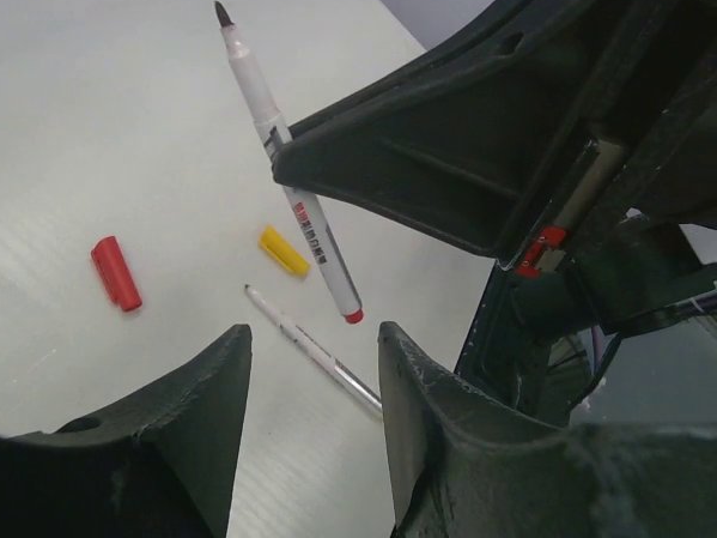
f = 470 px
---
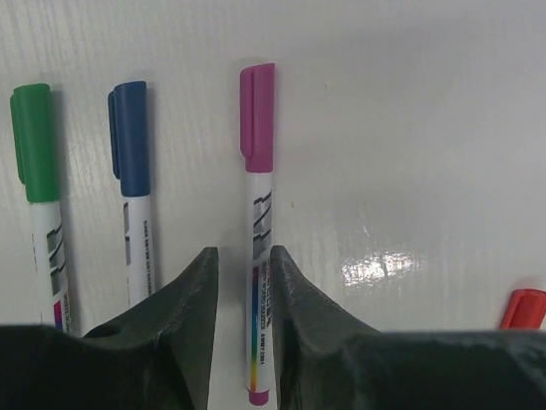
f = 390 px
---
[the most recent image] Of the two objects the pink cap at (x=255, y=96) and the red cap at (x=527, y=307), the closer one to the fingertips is the pink cap.
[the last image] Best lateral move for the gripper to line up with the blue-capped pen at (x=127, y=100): left.
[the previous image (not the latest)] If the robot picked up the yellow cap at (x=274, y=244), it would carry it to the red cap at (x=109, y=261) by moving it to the left in the frame.
